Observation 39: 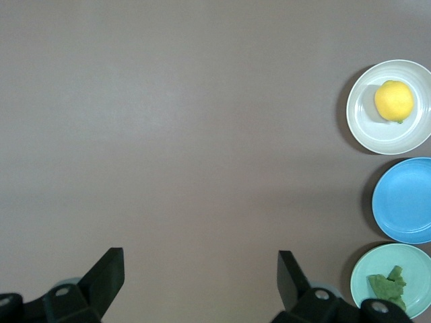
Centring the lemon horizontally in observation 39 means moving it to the left.
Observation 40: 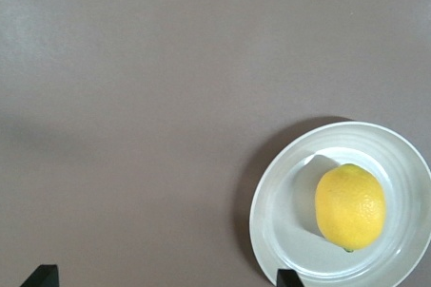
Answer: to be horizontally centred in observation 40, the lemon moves left.
